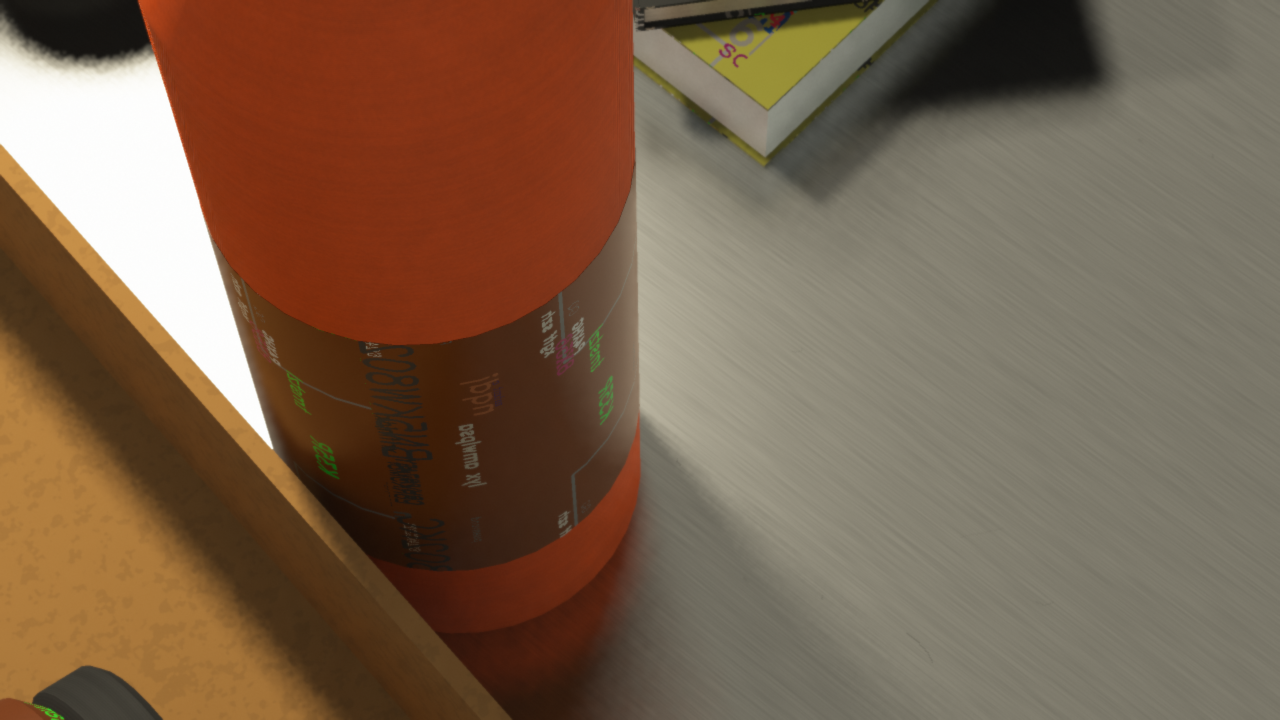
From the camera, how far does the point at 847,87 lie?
2.430 feet

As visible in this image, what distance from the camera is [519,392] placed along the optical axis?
0.56 metres

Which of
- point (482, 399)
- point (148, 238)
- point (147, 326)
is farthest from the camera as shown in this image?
point (148, 238)

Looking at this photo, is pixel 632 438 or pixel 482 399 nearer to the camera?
pixel 482 399

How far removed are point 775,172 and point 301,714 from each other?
190 millimetres

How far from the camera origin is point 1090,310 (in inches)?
27.97

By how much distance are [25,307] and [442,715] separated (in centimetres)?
17.2

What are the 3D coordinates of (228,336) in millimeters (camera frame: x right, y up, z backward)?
(-105, 6, -709)

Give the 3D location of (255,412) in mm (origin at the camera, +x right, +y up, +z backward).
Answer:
(-97, -13, -699)

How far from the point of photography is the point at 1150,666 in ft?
2.19

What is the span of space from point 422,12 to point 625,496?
9.18 inches

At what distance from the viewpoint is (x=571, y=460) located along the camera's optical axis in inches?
23.96

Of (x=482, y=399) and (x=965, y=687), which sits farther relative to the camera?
(x=965, y=687)

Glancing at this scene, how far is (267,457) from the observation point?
2.005ft

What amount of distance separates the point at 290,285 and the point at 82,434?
18.8 cm

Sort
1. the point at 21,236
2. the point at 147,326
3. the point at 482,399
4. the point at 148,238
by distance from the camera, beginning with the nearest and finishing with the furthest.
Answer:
1. the point at 482,399
2. the point at 147,326
3. the point at 21,236
4. the point at 148,238

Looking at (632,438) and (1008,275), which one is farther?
(1008,275)

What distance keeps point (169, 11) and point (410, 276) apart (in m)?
0.07

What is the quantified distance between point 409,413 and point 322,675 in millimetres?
126

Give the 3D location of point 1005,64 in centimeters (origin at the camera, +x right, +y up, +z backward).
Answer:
(9.8, 7.9, -74.4)

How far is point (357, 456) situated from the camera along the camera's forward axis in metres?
0.59

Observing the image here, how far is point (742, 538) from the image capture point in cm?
68.3

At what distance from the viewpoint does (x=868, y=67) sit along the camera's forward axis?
0.74 meters
